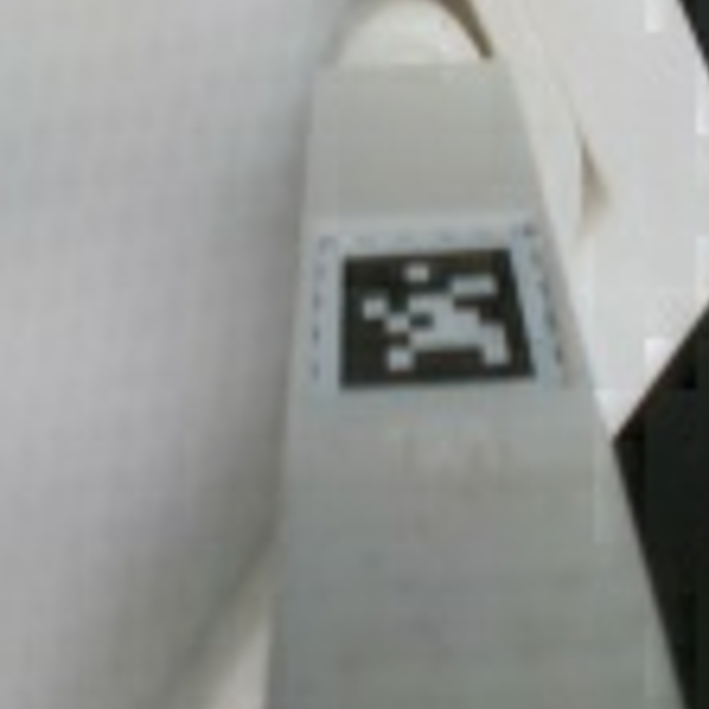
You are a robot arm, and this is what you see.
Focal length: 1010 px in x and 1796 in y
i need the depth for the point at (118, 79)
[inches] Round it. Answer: Close to 8in.
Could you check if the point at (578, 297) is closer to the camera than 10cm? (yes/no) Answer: no
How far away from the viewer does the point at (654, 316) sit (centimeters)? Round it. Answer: The camera is 18cm from the point at (654, 316).
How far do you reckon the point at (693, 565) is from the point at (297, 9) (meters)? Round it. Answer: Roughly 0.11m.
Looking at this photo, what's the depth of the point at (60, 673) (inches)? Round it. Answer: Its depth is about 9in.
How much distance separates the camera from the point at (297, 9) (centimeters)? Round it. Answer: Maybe 20cm.
